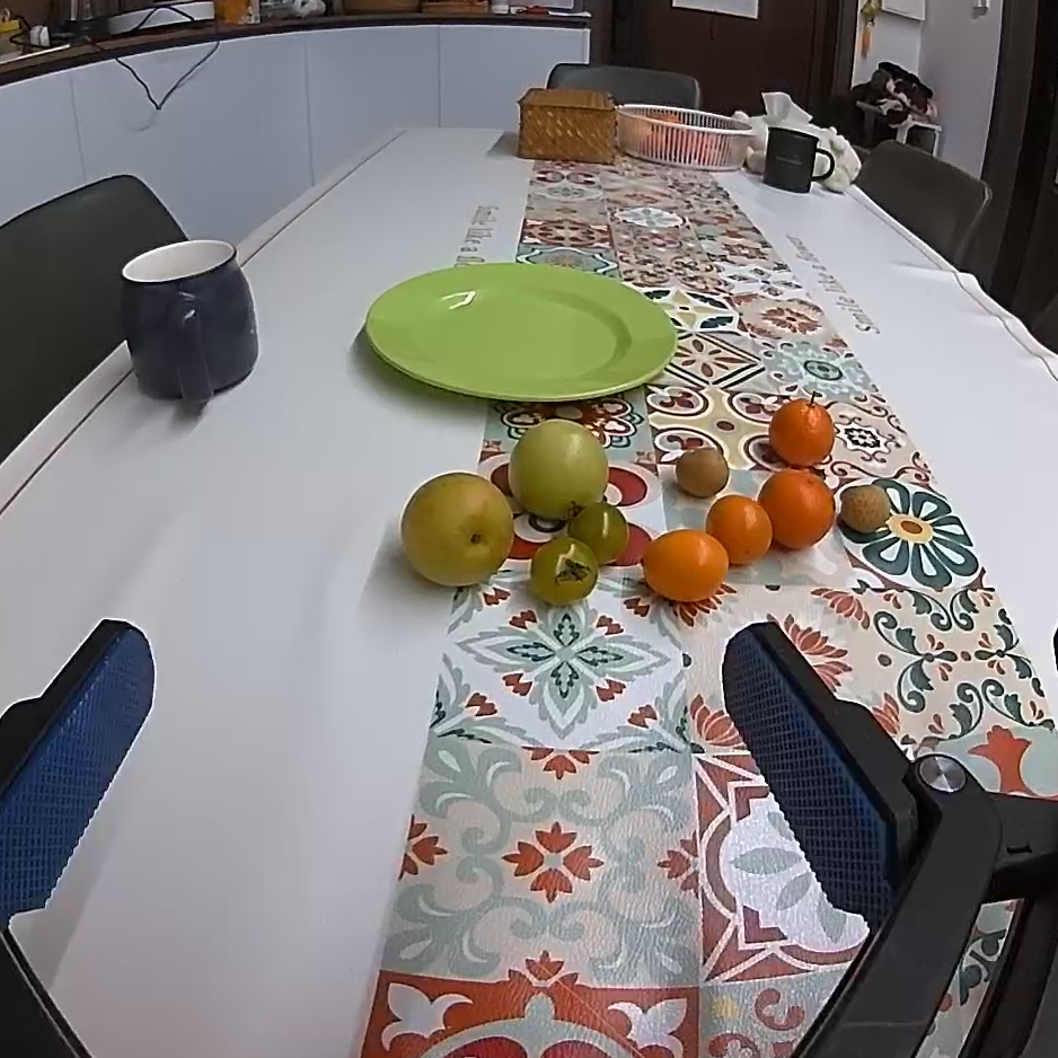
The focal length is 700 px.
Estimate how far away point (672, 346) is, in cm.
44.7
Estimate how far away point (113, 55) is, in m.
1.068
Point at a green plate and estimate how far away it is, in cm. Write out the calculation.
Location: (511, 333)
Edge pixels: (365, 325), (675, 339)
Size in the image = sqrt((675 - 365)**2 + (339 - 325)**2) = 310 px
Actual size ~ 21.6 cm
Depth = focal length * actual size / size in the image = 700 * 21.6 / 310 = 48.8 cm
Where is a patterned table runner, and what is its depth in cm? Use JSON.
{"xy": [611, 939], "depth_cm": 16.9}
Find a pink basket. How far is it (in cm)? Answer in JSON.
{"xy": [661, 134], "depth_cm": 103.3}
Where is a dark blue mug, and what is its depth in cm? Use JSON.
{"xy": [185, 302], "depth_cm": 39.7}
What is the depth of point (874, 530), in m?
0.310
